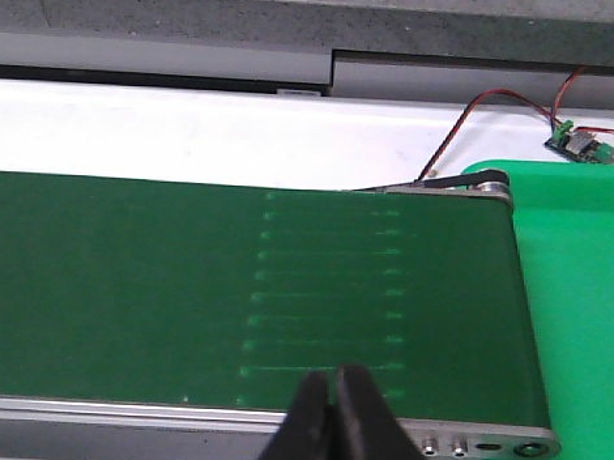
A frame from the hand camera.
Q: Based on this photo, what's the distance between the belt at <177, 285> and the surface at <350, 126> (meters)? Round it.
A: Around 0.25 m.
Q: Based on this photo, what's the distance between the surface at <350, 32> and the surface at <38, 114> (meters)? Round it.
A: Around 0.26 m.
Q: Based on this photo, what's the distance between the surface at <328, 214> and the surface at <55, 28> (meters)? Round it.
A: Around 0.29 m.
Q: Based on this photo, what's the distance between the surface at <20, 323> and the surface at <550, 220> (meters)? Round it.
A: Around 0.35 m.
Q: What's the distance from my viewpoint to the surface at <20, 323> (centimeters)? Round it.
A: Its depth is about 33 cm.
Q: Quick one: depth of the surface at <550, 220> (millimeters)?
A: Its depth is about 466 mm.
